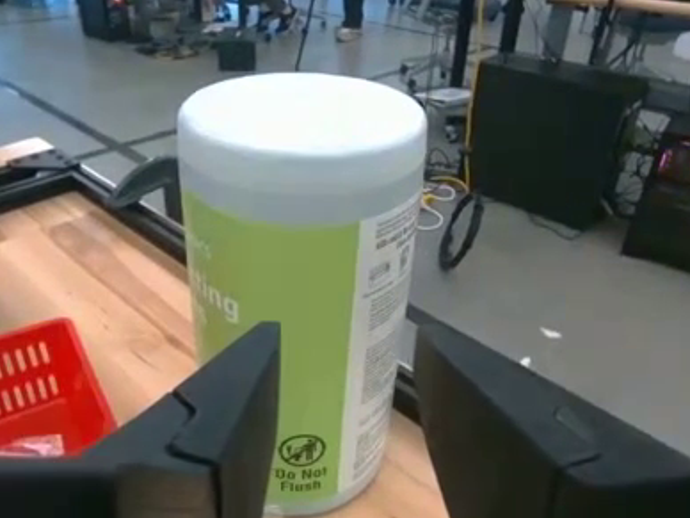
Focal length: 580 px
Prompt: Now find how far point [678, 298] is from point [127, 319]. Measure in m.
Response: roughly 1.996 m

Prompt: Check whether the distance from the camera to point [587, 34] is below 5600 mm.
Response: yes

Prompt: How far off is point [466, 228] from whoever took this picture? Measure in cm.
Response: roughly 215.5 cm

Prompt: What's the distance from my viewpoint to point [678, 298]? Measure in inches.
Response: roughly 78.1 in

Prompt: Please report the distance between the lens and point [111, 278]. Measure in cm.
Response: roughly 49.0 cm

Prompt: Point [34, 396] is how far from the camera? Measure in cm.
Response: roughly 35.7 cm

